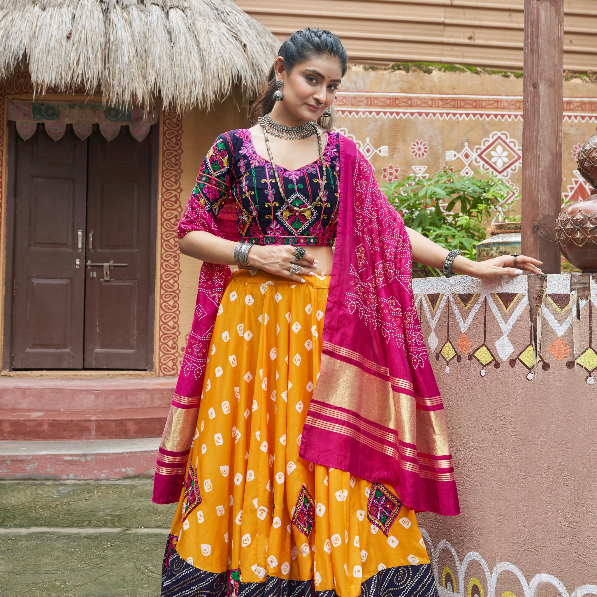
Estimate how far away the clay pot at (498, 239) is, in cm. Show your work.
Endpoints: (475, 245), (520, 245)
Real size ≈ 23.5 cm
Size in pixels = 520 − 475 = 45 px
Focal length ≈ 640 px
Depth = focal length × real size / size in pixels = 640 × 23.5 / 45 = 334.2 cm
